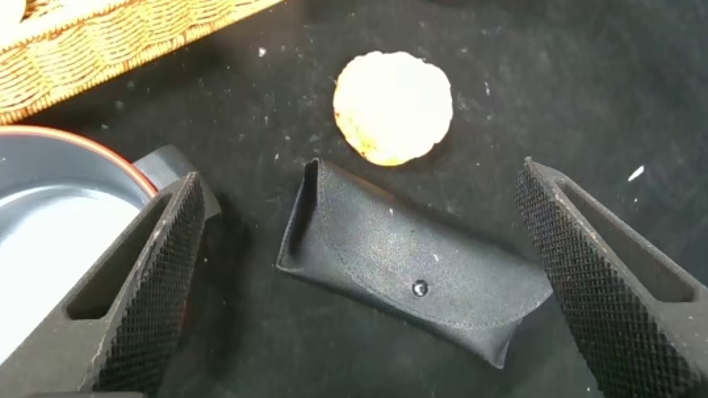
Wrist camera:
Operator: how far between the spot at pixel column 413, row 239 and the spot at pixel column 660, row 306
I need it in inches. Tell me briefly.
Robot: approx 6.9 in
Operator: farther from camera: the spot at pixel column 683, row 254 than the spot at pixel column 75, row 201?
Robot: Yep
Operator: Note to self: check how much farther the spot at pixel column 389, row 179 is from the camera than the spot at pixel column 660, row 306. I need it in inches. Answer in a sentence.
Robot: That's about 8.7 in.
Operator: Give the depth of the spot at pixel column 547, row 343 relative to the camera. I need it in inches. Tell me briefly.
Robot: 11.8 in or so.
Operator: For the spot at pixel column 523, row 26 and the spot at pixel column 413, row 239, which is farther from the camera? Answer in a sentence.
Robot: The spot at pixel column 523, row 26 is the more distant one.
